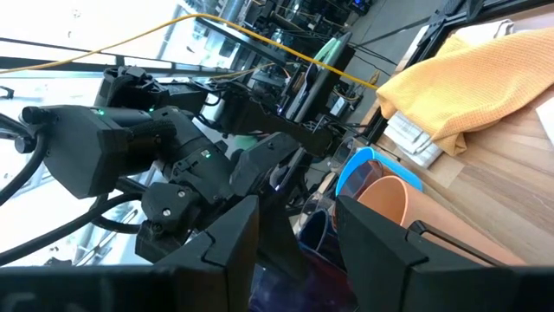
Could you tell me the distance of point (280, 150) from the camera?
0.206 meters

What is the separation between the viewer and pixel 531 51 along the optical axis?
348mm

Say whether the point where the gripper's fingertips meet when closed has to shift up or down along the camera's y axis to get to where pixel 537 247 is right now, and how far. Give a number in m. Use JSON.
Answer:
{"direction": "down", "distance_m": 0.066}

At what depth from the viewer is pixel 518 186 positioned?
30.3 centimetres

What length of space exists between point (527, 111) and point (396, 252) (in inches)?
15.78

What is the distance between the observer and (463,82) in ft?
1.411

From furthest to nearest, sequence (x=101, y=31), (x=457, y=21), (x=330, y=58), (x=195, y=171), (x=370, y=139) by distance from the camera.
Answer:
1. (x=101, y=31)
2. (x=330, y=58)
3. (x=370, y=139)
4. (x=457, y=21)
5. (x=195, y=171)

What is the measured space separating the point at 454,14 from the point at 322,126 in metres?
0.377

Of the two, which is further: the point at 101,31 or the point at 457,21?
the point at 101,31

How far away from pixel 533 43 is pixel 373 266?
43.7cm

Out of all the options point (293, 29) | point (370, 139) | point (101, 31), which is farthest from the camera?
point (101, 31)

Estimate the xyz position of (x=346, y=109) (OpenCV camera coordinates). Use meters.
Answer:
(0.921, -0.604, 3.514)

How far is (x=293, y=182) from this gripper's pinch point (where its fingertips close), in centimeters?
107.2

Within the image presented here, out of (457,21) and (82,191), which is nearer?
(82,191)

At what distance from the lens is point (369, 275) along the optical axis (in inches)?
3.14

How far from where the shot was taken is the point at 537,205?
277 millimetres

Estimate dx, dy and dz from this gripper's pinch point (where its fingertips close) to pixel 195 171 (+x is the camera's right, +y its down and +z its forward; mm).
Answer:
(-78, -7, 132)

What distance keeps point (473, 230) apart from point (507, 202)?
0.157 m

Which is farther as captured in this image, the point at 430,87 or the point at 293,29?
the point at 293,29

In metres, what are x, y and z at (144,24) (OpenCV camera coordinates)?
(-1.544, -1.589, 3.313)

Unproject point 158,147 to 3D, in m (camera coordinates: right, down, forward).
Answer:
(-0.101, -0.009, 0.247)

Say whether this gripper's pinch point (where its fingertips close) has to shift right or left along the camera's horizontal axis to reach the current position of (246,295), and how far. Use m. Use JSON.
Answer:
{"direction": "left", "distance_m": 0.018}

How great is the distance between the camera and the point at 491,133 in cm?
37.3

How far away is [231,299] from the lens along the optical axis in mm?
65

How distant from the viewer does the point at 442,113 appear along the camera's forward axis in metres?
0.434

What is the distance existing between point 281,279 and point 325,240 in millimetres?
137

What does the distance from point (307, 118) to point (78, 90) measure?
282.0 cm
